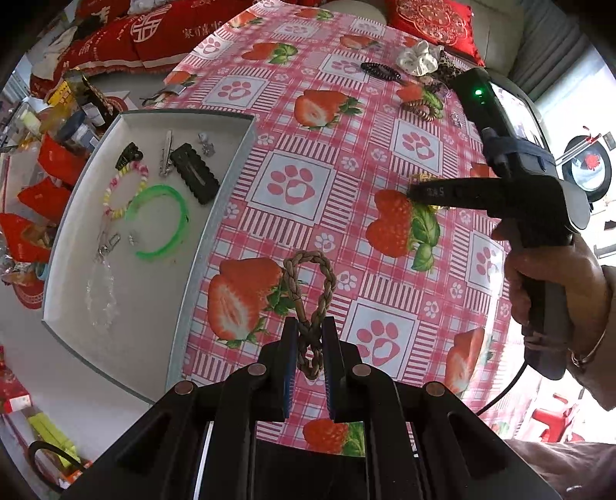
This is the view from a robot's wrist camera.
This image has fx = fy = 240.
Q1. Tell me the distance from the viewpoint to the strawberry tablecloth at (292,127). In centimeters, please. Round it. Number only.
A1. 24

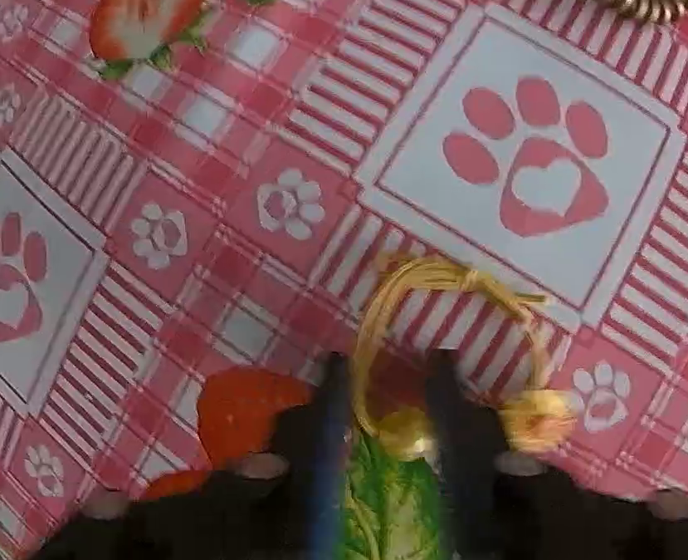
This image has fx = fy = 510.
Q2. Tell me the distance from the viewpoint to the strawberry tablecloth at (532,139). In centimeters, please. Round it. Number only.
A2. 13

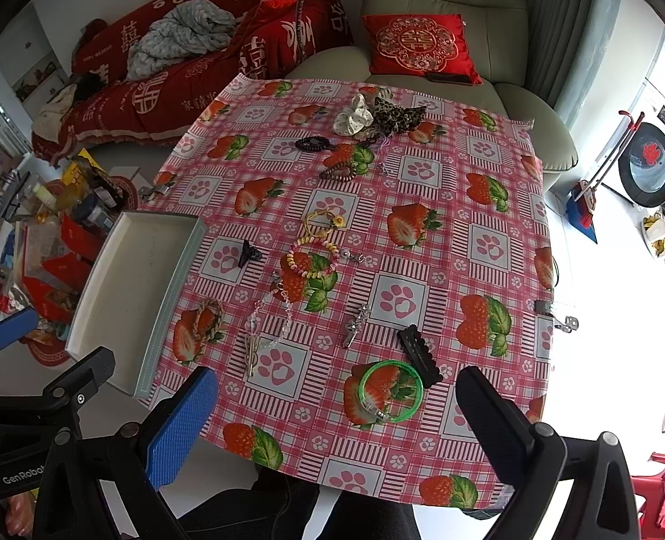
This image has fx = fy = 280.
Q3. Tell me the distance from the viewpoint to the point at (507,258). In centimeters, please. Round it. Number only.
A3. 37

